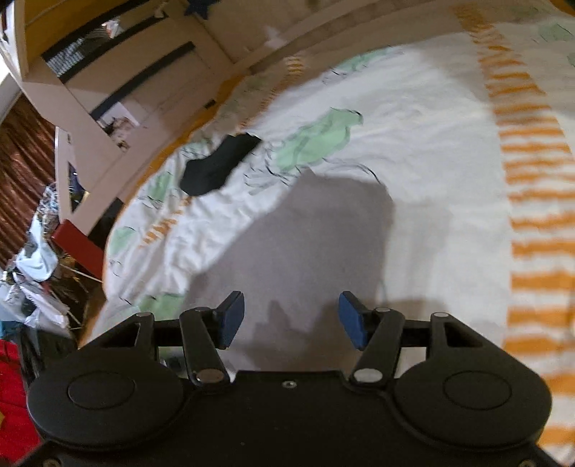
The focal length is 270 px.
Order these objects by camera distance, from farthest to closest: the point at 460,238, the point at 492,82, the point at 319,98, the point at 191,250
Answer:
the point at 319,98 → the point at 191,250 → the point at 492,82 → the point at 460,238

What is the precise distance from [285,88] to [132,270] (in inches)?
36.33

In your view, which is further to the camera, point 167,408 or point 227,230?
point 227,230

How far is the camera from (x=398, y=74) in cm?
52.1

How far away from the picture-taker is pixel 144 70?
1.005 m

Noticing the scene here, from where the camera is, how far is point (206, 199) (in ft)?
2.238

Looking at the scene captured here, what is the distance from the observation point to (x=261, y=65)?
1.283 metres

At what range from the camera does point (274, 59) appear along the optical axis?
122.8 cm

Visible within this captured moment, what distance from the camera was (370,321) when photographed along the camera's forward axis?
98 mm

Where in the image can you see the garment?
(306, 244)

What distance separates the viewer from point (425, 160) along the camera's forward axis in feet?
1.022

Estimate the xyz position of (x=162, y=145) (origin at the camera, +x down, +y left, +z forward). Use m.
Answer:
(-0.440, 0.624, 1.134)

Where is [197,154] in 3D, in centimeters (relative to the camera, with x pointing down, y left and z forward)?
(-30.7, 35.0, 92.7)

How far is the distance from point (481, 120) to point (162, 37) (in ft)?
5.014

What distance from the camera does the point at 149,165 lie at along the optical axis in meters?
1.087

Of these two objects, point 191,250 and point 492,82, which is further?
point 191,250

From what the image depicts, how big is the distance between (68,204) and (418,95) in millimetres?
1635

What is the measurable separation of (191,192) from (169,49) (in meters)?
1.001
